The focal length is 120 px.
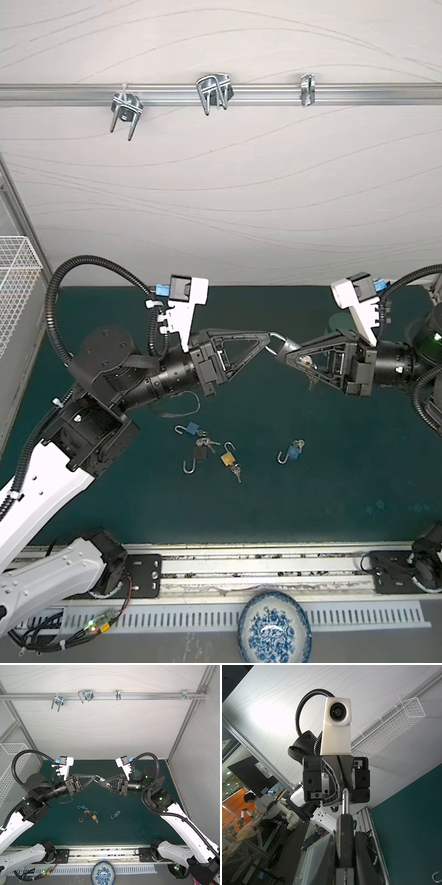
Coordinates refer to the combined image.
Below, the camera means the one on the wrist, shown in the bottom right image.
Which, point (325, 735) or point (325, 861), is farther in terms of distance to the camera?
point (325, 735)

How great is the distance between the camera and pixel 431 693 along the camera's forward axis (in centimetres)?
55.4

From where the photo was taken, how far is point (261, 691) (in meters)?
0.634

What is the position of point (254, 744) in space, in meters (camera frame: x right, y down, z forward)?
(-0.426, -0.164, 0.737)

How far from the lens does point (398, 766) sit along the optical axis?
0.702 m

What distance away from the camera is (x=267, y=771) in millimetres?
894

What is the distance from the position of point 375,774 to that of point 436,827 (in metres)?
0.378

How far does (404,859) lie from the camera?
17.90 inches

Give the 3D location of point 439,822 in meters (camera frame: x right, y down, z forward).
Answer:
(0.426, 0.177, 0.451)

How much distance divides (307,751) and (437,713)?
0.733m

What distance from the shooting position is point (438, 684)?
1.759ft

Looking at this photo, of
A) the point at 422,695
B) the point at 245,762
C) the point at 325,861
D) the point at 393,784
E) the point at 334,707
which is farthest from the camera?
the point at 245,762

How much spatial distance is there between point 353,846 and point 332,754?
0.128 m

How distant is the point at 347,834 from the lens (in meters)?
0.082

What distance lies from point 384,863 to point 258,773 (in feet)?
2.748

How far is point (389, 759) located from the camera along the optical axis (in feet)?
2.274

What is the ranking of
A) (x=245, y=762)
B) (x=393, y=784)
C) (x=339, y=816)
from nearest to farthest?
(x=339, y=816), (x=393, y=784), (x=245, y=762)

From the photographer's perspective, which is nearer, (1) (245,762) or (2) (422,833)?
(2) (422,833)

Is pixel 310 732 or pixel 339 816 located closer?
pixel 339 816

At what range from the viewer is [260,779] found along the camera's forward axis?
2.749ft

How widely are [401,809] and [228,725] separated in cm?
98.9

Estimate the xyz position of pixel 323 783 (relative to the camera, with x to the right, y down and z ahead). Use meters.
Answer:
(-0.010, 0.011, 0.174)

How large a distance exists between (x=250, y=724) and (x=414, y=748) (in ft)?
2.959
